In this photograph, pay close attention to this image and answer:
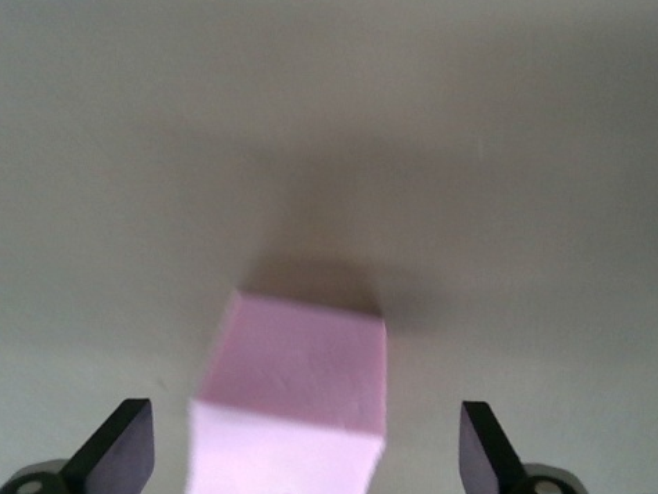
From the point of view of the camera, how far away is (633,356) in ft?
0.711

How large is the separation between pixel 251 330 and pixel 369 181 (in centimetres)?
6.9

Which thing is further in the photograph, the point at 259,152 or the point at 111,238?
the point at 111,238

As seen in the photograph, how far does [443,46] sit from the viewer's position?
6.37 inches

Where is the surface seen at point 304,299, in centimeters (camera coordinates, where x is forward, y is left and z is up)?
(21.4, 1.0, -2.1)

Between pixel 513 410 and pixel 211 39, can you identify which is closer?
pixel 211 39

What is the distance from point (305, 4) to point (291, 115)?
0.113 feet

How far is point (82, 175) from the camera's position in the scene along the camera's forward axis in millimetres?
194

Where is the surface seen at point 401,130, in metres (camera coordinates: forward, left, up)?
(0.176, -0.024, 0.039)

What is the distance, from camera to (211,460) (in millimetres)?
177

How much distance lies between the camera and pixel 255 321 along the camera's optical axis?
0.669 feet

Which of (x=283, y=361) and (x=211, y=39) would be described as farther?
(x=283, y=361)

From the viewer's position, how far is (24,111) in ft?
0.600

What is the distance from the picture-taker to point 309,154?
0.599 ft

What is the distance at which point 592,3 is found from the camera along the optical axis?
152mm

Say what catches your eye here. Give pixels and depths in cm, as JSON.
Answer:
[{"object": "pink foam cube", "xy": [294, 431], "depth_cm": 16.7}]

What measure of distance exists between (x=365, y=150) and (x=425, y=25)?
0.144ft

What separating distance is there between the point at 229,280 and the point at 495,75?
122 millimetres
